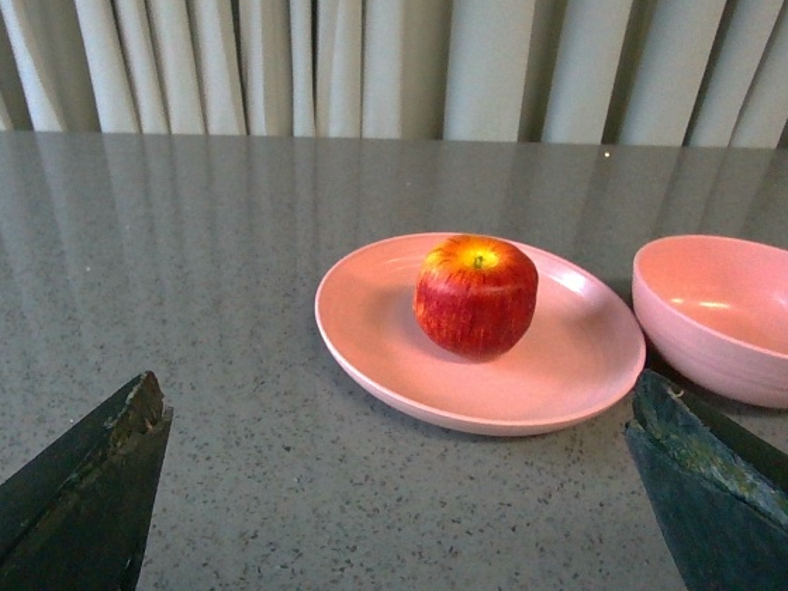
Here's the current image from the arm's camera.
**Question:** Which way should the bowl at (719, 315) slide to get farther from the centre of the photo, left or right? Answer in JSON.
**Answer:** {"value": "right"}

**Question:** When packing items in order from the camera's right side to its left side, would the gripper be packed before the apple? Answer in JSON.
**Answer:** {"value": "no"}

